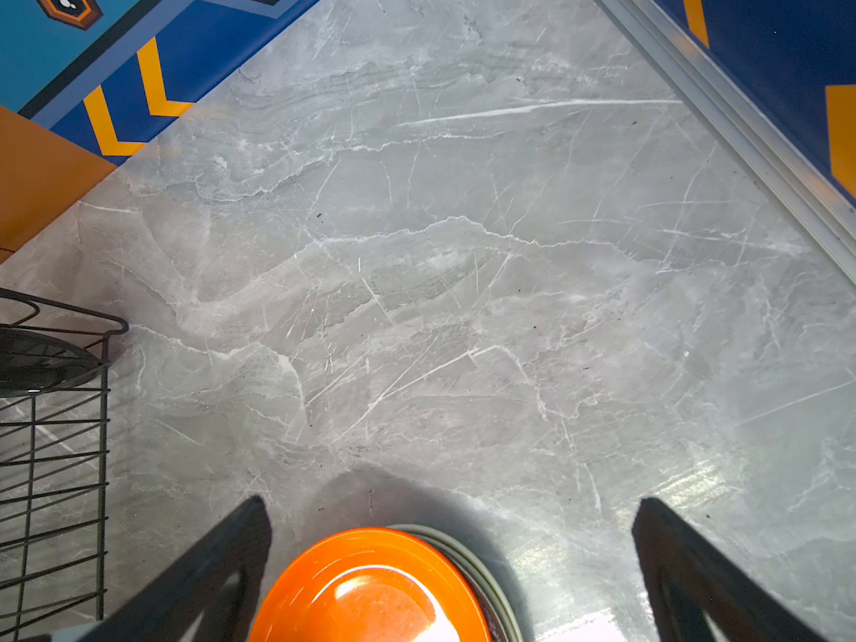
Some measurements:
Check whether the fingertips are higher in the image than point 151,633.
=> yes
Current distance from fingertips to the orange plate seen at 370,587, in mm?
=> 195
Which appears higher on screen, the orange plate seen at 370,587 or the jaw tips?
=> the jaw tips
